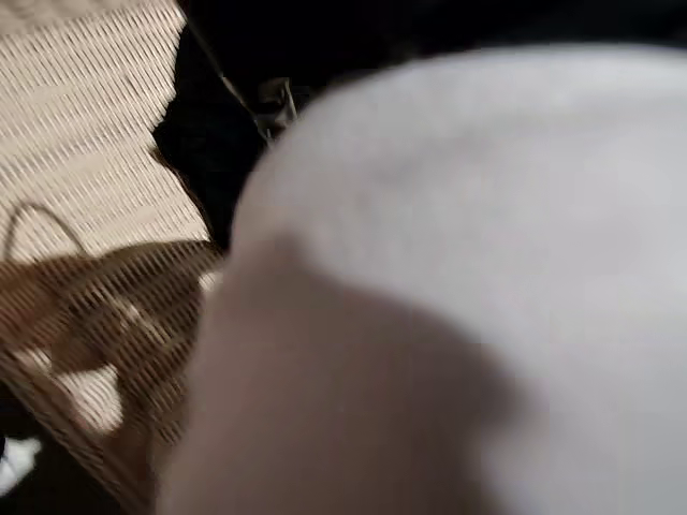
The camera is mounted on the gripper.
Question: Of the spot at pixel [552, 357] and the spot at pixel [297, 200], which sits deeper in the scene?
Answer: the spot at pixel [297, 200]

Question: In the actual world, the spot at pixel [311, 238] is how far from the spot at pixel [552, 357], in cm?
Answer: about 5.4 centimetres

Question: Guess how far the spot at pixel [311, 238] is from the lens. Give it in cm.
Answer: about 7.8 centimetres

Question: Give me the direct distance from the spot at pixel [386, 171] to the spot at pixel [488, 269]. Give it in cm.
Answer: about 3.2 centimetres

